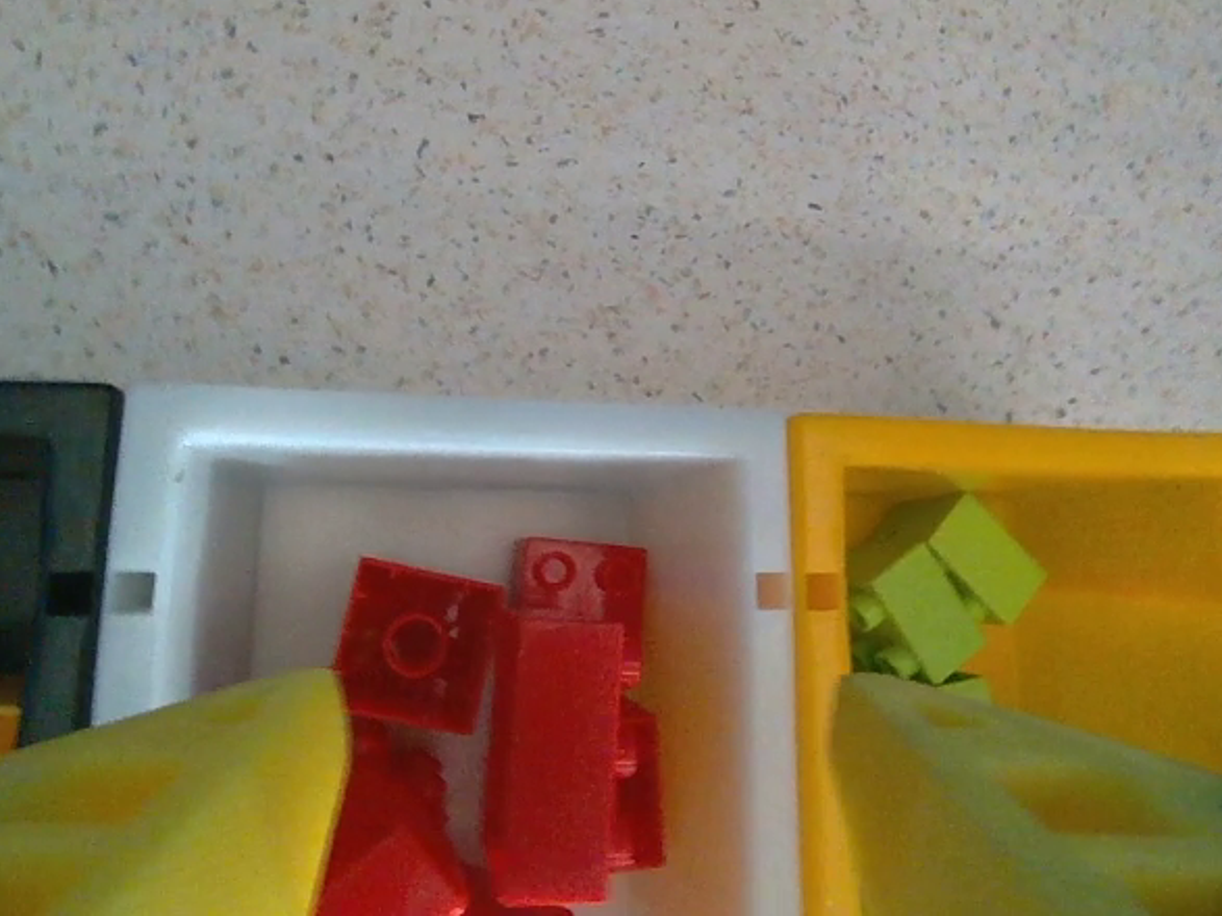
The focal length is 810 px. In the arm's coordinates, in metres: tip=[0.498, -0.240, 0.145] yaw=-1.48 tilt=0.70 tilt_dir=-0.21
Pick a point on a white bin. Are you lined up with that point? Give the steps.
White bin: pixel (450, 423)
Going straight down, the gripper lands at: (503, 654)
Error right in the image: about -0.013 m
Error up in the image: about 0.042 m
Image right, in the arm's axes = (cos(yaw), sin(yaw)) = (cos(-1.48), sin(-1.48)) = (0.091, -0.996)
Image up, in the arm's axes = (-sin(yaw), cos(yaw)) = (0.996, 0.091)
Move = error right * image right + error up * image up = -0.013 * (0.091, -0.996) + 0.042 * (0.996, 0.091) = (0.041, 0.017) m
New position = tip + move = (0.498, -0.240) + (0.041, 0.017) = (0.539, -0.223) m
Distance to move = sqrt(0.041^2 + 0.017^2) = 0.044 m
Lined up (within 0.02 m)? 0.044 >= 0.02, so no
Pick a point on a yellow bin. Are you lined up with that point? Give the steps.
Yellow bin: pixel (1012, 452)
Going straight down, the gripper lands at: (503, 654)
Error right in the image: about 0.103 m
Error up in the image: about 0.041 m
Image right, in the arm's axes = (cos(yaw), sin(yaw)) = (cos(-1.48), sin(-1.48)) = (0.091, -0.996)
Image up, in the arm's axes = (-sin(yaw), cos(yaw)) = (0.996, 0.091)
Move = error right * image right + error up * image up = 0.103 * (0.091, -0.996) + 0.041 * (0.996, 0.091) = (0.050, -0.099) m
New position = tip + move = (0.498, -0.240) + (0.050, -0.099) = (0.548, -0.339) m
Distance to move = sqrt(0.050^2 + (-0.099)^2) = 0.111 m
Lined up (within 0.02 m)? 0.111 >= 0.02, so no
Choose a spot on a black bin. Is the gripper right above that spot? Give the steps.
Black bin: pixel (3, 427)
Going straight down, the gripper lands at: (503, 654)
Error right in the image: about -0.086 m
Error up in the image: about 0.039 m
Image right, in the arm's axes = (cos(yaw), sin(yaw)) = (cos(-1.48), sin(-1.48)) = (0.091, -0.996)
Image up, in the arm's axes = (-sin(yaw), cos(yaw)) = (0.996, 0.091)
Move = error right * image right + error up * image up = -0.086 * (0.091, -0.996) + 0.039 * (0.996, 0.091) = (0.031, 0.089) m
New position = tip + move = (0.498, -0.240) + (0.031, 0.089) = (0.529, -0.151) m
Distance to move = sqrt(0.031^2 + 0.089^2) = 0.094 m
Lined up (within 0.02 m)? 0.094 >= 0.02, so no
